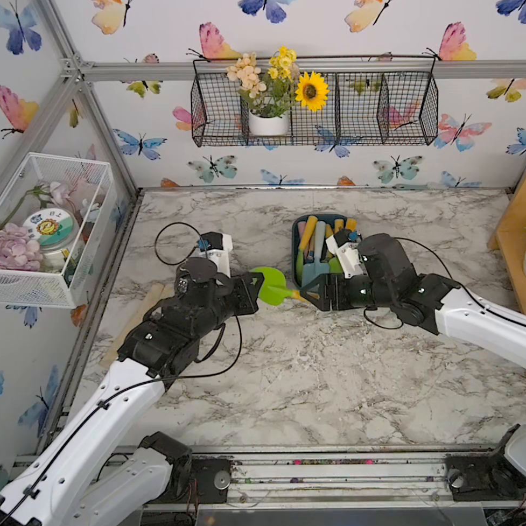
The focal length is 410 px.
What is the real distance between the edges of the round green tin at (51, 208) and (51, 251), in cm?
7.6
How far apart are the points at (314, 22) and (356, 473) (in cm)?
93.4
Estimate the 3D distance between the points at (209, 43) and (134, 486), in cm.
86.4
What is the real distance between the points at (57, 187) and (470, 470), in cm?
93.8
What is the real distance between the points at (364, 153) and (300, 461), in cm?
80.5
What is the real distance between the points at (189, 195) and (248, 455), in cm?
73.7
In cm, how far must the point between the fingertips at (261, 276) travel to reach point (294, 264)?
23.7
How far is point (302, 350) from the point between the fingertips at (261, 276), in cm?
25.1
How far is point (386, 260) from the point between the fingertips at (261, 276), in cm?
25.5
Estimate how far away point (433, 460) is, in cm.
78.7
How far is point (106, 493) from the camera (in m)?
0.53
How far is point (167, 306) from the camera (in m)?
0.56
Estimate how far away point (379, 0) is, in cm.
86.2
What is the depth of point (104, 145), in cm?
108.9
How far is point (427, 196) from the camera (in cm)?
122.7
